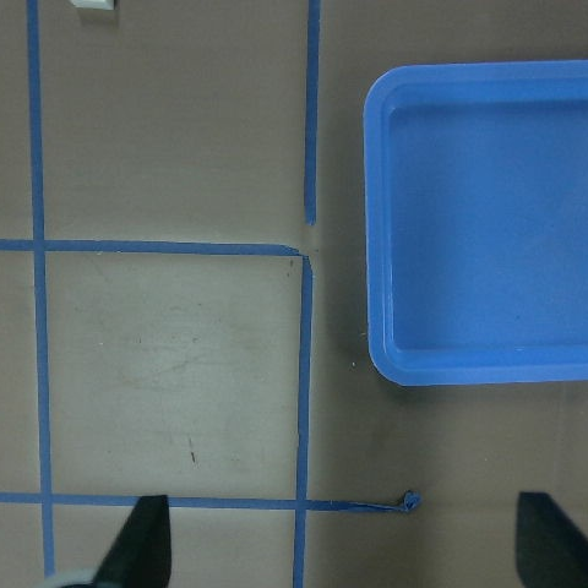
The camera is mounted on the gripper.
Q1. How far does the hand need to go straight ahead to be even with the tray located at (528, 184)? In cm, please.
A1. about 35.6 centimeters

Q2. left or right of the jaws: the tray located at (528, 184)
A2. right

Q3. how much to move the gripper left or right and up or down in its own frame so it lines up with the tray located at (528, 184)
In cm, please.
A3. 18.4 centimeters to the right; 11.7 centimeters up

